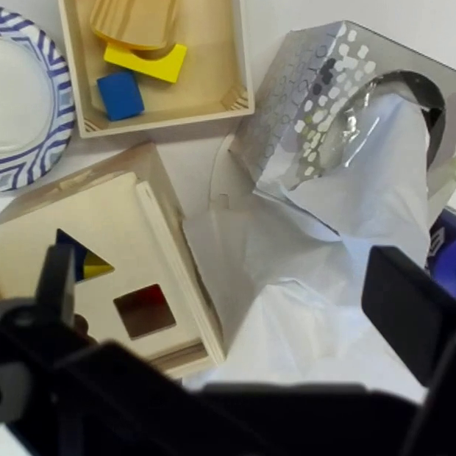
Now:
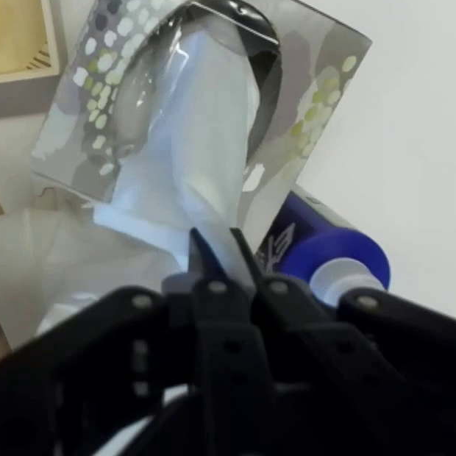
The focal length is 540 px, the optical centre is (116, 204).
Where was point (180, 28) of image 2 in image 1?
[370, 91]
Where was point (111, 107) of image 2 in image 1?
[320, 147]
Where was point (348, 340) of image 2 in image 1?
on the gripper
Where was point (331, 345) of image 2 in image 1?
on the gripper
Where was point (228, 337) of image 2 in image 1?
on the gripper
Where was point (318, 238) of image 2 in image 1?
out of view
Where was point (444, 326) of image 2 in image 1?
on the gripper
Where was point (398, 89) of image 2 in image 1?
out of view
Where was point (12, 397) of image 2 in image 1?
on the gripper
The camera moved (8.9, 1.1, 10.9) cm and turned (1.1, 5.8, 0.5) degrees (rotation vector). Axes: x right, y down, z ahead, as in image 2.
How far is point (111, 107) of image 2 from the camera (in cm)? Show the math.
Match in image 1: (320, 147)
Lens distortion: small
Corrected for the turn = (320, 147) rotated by (-1.1, -5.8, -0.5) degrees = (259, 158)
Disparity in x = 259 - 111 = 148 px
Pixels from centre = 259 - 116 = 143 px
Depth = (focal length · move right - pixels from centre · move ahead) / disparity = (540 · 8.9 - 143 · 10.9) / 148 = (4806 - 1558.7) / 148 = 3247.3 / 148 = 21.9 cm
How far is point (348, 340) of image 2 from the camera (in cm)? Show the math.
Match in image 1: it moves with the camera, so can't triangulate
Estimated depth ≈ 10.0 cm
